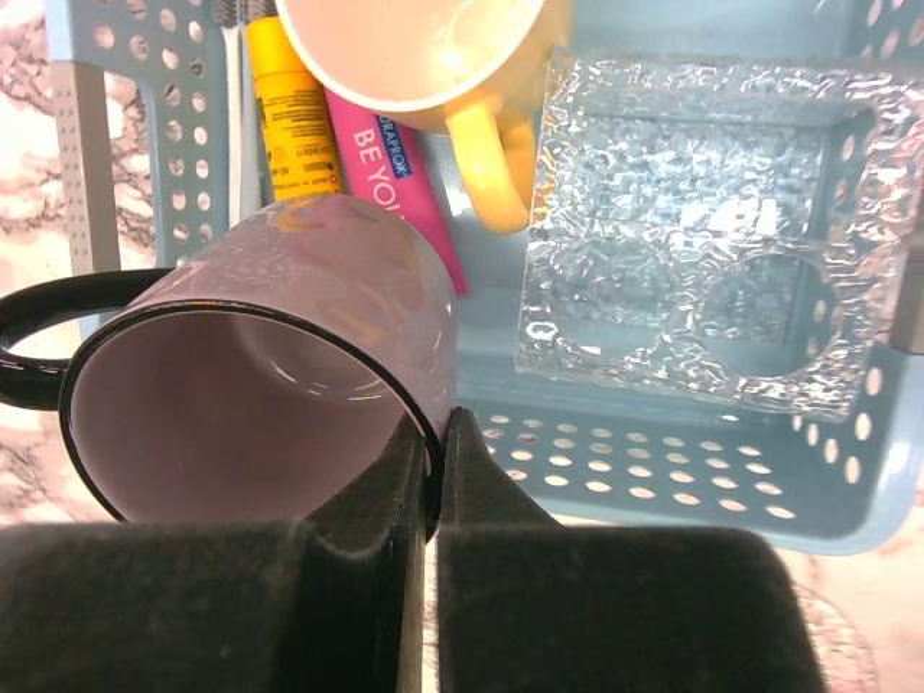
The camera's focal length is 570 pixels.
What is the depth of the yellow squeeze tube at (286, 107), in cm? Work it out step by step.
Real span ≈ 2.9 cm
Edges: (258, 113), (323, 100)
Apparent span = √((323 - 258)² + (113 - 100)²) = 66 px
Distance from the camera = focal length × real span / apparent span = 570 × 2.9 / 66 = 25.0 cm
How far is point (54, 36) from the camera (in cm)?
20.1
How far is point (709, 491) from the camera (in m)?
0.195
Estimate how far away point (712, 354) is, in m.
0.171
